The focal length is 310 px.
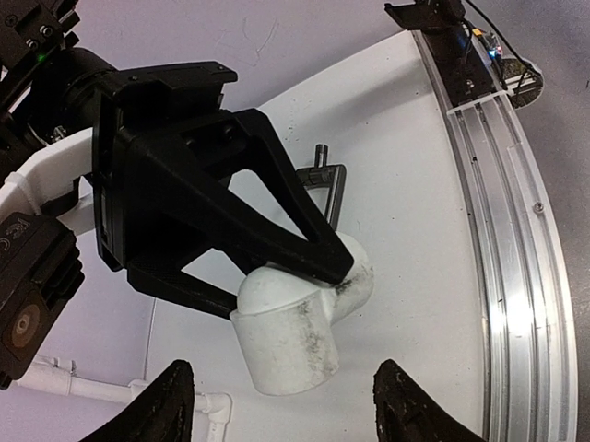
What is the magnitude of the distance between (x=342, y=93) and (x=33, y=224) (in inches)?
22.15

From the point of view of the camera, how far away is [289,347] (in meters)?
0.10

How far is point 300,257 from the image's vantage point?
0.325 feet

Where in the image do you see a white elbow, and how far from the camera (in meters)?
[295,322], 0.096 meters

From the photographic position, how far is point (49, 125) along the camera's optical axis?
0.465ft

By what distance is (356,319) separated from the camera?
0.37 metres

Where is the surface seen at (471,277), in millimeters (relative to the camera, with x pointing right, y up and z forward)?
(200, -67, 295)

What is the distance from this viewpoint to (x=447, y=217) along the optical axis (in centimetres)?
34.0

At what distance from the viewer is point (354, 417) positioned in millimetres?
314

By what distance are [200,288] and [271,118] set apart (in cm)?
60.4

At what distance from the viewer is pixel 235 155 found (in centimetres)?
12.5

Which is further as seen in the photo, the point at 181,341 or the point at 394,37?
the point at 181,341

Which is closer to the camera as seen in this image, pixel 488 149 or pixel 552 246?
pixel 552 246

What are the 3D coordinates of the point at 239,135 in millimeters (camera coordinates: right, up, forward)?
(-20, 33, 126)

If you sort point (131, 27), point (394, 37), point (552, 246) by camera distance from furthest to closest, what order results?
1. point (131, 27)
2. point (394, 37)
3. point (552, 246)

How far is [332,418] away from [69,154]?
15.21 inches

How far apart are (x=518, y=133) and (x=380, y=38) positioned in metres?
0.39

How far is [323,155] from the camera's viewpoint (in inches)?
19.42
